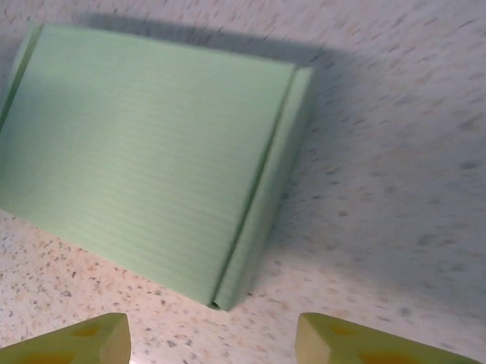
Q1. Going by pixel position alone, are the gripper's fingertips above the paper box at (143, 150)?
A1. no

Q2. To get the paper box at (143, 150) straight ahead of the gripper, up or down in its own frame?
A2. up

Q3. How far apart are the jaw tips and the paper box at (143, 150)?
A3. 0.089 metres

